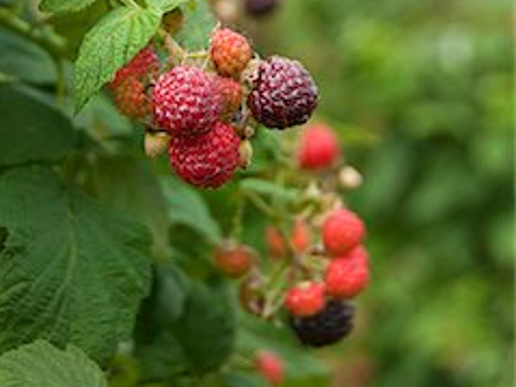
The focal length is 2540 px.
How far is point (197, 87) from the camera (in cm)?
48.7
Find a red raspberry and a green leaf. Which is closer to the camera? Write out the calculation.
Red raspberry: pixel (206, 156), depth ≈ 49.4 cm
Green leaf: pixel (65, 267), depth ≈ 55.1 cm
Depths: 49.4 < 55.1
Closer: red raspberry
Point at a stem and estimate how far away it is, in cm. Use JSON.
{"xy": [9, 20], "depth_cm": 62.2}
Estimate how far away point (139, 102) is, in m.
0.508
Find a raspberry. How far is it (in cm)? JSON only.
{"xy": [281, 94], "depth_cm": 48.8}
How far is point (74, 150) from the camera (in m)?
0.591
